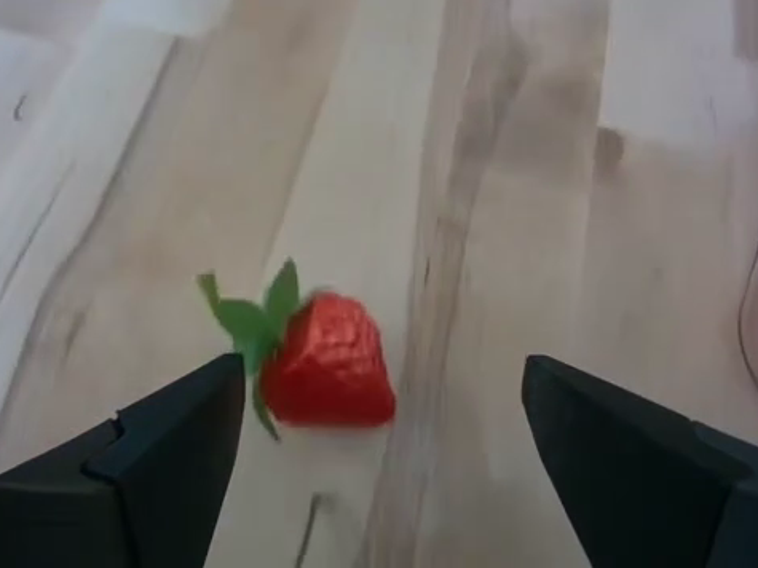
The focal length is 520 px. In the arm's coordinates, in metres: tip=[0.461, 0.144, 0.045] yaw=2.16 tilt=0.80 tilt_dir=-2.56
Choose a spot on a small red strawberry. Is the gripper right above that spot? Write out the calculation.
Small red strawberry: at (327, 364)
Spot straight below the gripper: (383, 388)
Error right in the image ~ -0.013 m
Error up in the image ~ 0.004 m
Image right, in the arm's axes = (cos(yaw), sin(yaw)) = (cos(2.16), sin(2.16)) = (-0.556, 0.831)
Image up, in the arm's axes = (-sin(yaw), cos(yaw)) = (-0.831, -0.556)
Move = error right * image right + error up * image up = -0.013 * (-0.556, 0.831) + 0.004 * (-0.831, -0.556) = (0.004, -0.013) m
Target = tip + move = (0.461, 0.144) + (0.004, -0.013) = (0.465, 0.131) m
Distance to move = sqrt(0.004**2 + (-0.013)**2) = 0.014 m
Lined up (within 0.02 m)? 0.014 < 0.02, so yes
